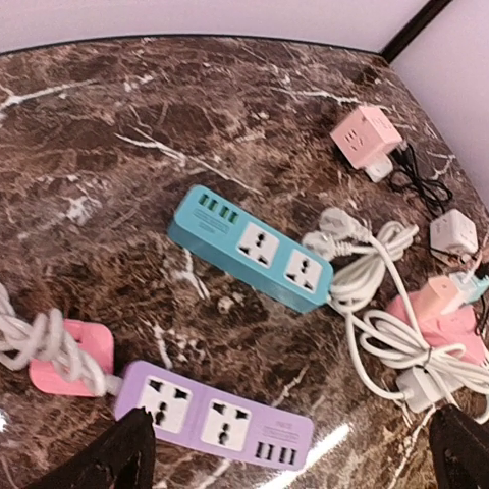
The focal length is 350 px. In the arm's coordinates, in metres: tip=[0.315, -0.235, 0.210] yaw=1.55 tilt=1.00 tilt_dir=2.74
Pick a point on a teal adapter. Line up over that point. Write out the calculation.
Teal adapter: at (218, 231)
Spot straight below the gripper: (183, 418)
Gap right in the image ≈ 0.019 m
Gap up in the image ≈ 0.156 m
Image right, in the arm's axes = (cos(yaw), sin(yaw)) = (cos(1.55), sin(1.55)) = (0.021, 1.000)
Image up, in the arm's axes = (-sin(yaw), cos(yaw)) = (-1.000, 0.021)
Move = gap right × image right + gap up × image up = 0.019 × (0.021, 1.000) + 0.156 × (-1.000, 0.021) = (-0.156, 0.022) m
Target = tip + move = (0.315, -0.235) + (-0.156, 0.022) = (0.159, -0.213) m
Distance to move = √((-0.156)² + 0.022²) = 0.158 m
Lined up before moving (within 0.02 m)? 0.158 ≥ 0.02, so no
